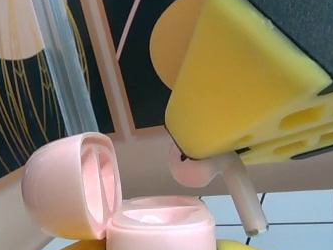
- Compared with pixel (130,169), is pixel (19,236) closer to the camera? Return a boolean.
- True
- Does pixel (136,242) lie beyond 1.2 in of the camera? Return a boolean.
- True
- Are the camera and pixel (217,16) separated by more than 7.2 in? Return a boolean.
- False
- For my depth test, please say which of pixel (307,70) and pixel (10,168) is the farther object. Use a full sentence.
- Comparing pixel (10,168) and pixel (307,70), the more distant object is pixel (10,168).
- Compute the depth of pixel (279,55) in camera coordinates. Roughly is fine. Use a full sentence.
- Measured from the camera, pixel (279,55) is 3 in away.
